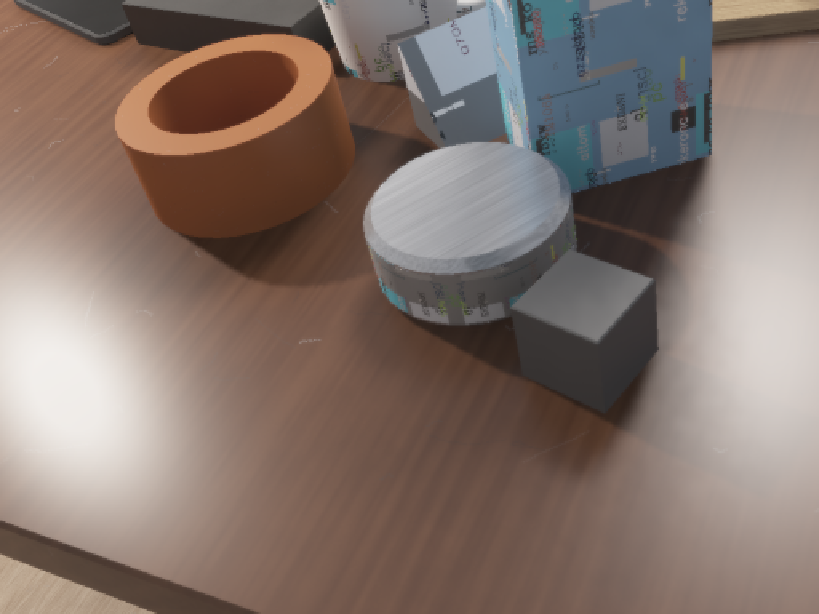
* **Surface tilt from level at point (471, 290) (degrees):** 90
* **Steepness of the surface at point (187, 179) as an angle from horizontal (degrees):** 90
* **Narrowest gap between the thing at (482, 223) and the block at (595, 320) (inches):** 0.6
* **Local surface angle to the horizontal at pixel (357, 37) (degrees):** 85
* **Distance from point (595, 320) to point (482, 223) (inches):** 2.9
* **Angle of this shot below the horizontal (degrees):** 41
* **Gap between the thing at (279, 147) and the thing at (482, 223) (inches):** 2.1
